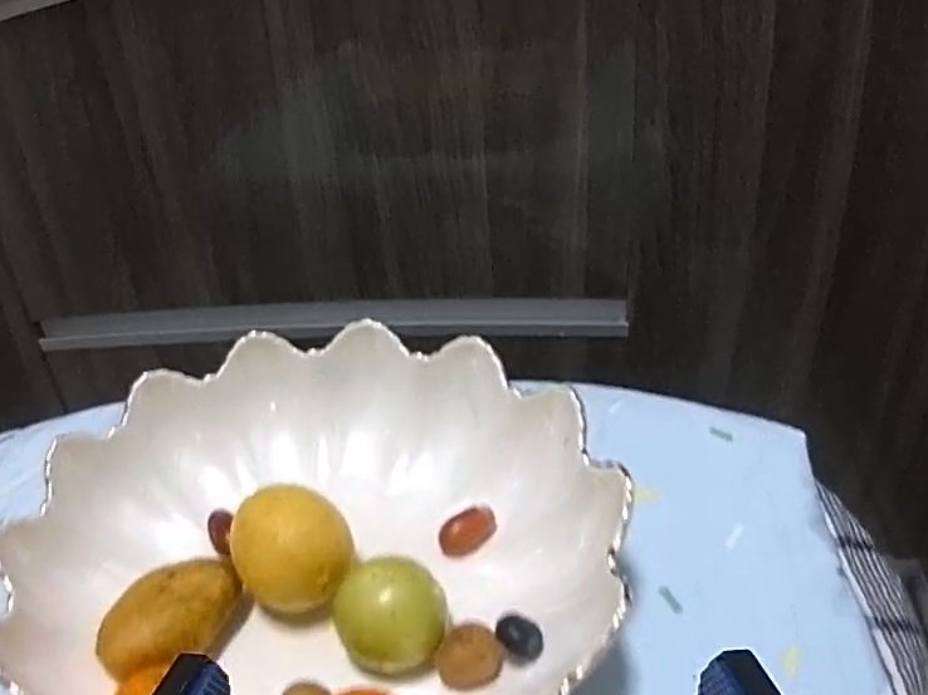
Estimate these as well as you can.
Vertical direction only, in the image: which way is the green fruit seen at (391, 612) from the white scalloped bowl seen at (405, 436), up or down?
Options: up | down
down
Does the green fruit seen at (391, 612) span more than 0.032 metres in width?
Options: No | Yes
Yes
